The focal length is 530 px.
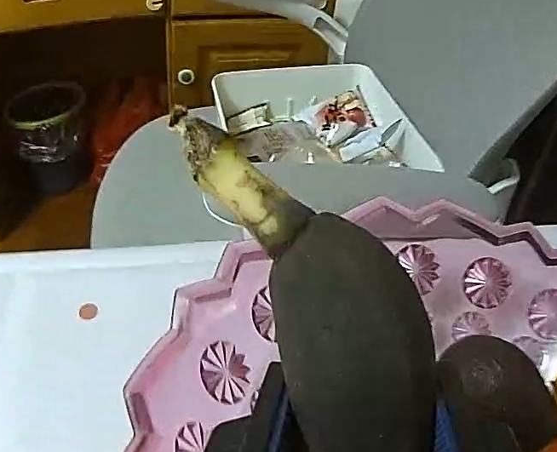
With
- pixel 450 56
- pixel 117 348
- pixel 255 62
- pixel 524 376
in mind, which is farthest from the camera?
pixel 255 62

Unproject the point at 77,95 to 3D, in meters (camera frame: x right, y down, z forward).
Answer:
(-0.555, -0.352, 1.327)

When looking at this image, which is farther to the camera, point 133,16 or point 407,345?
point 133,16

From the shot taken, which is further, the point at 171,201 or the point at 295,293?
the point at 171,201

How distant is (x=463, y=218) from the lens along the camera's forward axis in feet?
0.919

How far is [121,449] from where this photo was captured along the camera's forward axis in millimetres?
242

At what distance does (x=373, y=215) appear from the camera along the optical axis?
0.922 feet

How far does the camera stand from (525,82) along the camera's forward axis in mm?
438

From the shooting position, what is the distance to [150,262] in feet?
1.109

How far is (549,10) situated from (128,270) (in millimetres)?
433

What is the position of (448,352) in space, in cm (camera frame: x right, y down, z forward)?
(8.0, 6.1, 23.6)

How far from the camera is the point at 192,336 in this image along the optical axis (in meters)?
0.226

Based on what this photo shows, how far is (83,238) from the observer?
1.241 metres

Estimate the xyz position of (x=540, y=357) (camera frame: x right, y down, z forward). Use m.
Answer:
(0.145, 0.073, 0.261)

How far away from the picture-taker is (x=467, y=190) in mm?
405

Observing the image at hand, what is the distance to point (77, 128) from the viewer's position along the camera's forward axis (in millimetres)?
1291

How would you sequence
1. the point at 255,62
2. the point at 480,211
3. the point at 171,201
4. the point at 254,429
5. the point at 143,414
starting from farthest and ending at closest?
1. the point at 255,62
2. the point at 171,201
3. the point at 480,211
4. the point at 143,414
5. the point at 254,429

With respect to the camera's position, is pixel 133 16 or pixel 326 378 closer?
pixel 326 378

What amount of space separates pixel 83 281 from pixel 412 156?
44.4cm

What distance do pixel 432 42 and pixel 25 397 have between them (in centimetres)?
56.7

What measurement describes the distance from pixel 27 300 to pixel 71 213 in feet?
3.509

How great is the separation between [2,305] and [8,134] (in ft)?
3.704

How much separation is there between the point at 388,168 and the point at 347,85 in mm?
423
